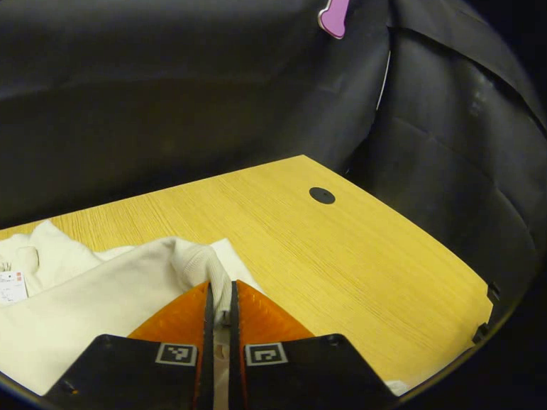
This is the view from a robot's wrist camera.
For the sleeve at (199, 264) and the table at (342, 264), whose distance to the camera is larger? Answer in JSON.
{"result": "table"}
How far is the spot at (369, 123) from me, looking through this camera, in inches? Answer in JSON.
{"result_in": 26.5}
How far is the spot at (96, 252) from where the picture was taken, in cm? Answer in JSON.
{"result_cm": 17.4}
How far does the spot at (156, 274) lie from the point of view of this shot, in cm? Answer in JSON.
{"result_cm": 16.9}
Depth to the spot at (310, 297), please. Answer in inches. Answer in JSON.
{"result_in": 8.6}
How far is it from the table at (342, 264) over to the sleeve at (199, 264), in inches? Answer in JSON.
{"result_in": 7.4}
